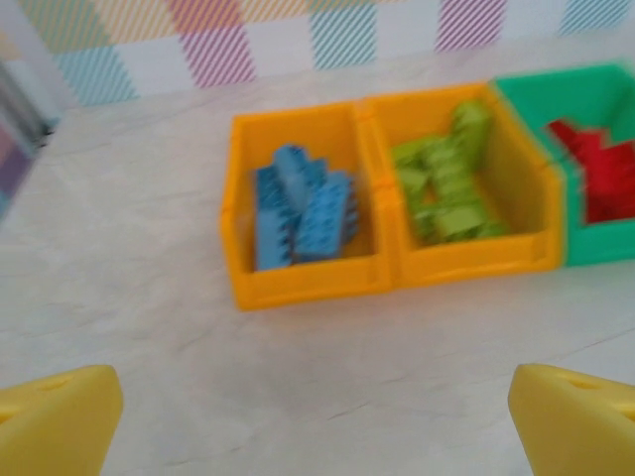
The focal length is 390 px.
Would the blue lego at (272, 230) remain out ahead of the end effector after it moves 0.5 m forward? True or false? false
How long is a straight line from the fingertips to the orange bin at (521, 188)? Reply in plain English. Roughly 0.277 m.
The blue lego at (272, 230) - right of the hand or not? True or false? false
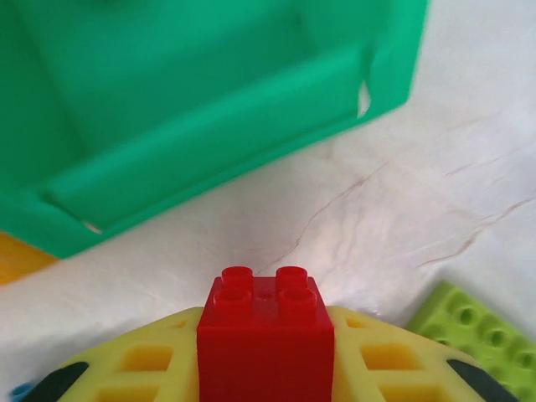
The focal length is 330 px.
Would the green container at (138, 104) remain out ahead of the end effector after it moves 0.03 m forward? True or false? true
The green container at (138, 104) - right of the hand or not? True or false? false
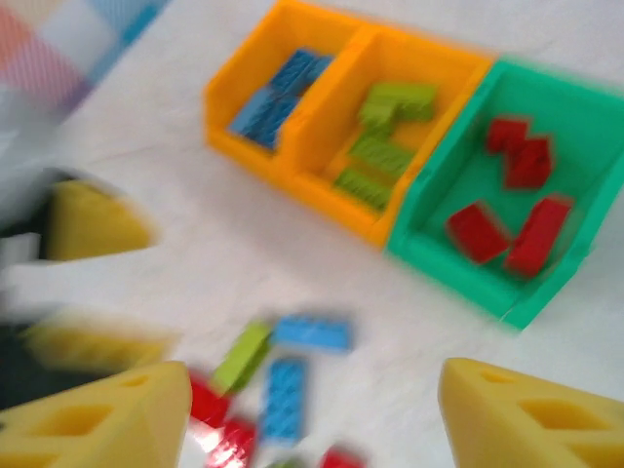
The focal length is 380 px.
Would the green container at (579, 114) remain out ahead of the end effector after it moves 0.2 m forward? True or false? true
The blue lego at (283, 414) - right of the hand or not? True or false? false
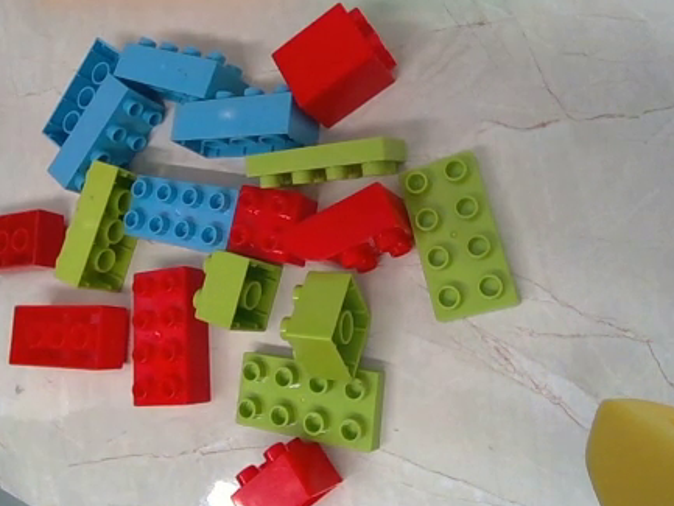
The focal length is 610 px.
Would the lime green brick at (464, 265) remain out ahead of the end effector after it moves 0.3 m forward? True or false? false
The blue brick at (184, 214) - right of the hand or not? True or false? false
